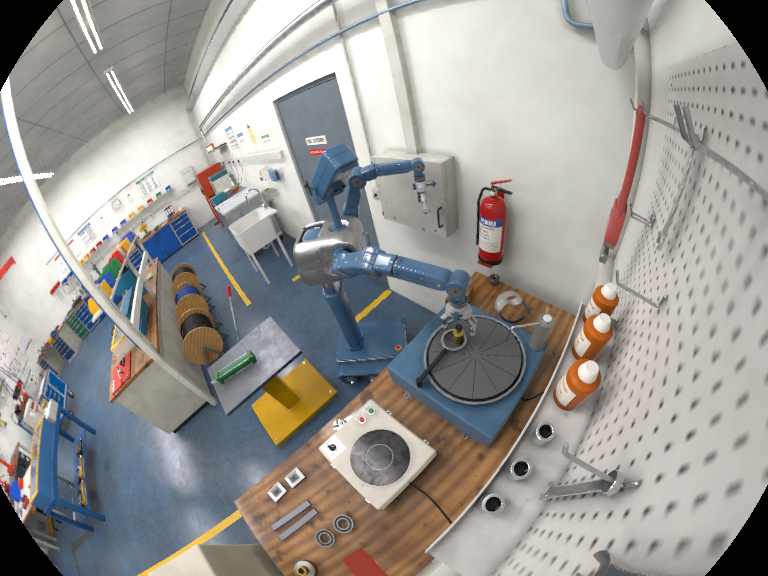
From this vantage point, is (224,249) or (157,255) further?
(157,255)

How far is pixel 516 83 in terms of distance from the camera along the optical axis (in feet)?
2.537

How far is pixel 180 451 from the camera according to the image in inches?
66.00

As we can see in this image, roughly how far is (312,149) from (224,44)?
234.3 cm

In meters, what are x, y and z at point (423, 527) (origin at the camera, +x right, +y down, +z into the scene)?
(0.139, 0.843, 0.632)

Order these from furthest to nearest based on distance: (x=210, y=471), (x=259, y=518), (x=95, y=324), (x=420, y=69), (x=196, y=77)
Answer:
(x=95, y=324) → (x=196, y=77) → (x=210, y=471) → (x=420, y=69) → (x=259, y=518)

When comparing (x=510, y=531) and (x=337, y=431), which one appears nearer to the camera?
(x=510, y=531)

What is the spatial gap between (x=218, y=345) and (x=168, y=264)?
4.878 meters

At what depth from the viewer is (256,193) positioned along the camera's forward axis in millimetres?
3535

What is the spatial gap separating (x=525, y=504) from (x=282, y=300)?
3.152 metres

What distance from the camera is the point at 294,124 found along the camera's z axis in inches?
84.61

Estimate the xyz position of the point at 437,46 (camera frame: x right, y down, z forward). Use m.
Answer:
(0.261, -1.180, 0.862)

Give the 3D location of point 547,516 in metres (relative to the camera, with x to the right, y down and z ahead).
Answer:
(0.205, 0.286, 0.188)

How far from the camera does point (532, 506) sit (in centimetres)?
22.6

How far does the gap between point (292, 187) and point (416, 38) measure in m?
2.501

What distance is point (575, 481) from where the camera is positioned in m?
0.193

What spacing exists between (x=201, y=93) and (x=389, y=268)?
615.2cm

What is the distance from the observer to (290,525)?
675mm

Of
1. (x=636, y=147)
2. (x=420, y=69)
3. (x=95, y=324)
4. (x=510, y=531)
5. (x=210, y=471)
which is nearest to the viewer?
(x=510, y=531)

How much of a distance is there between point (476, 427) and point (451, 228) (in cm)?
114.5

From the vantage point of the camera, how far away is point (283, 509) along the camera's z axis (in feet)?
2.389

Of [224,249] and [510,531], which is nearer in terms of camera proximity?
[510,531]

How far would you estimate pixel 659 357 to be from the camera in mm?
156
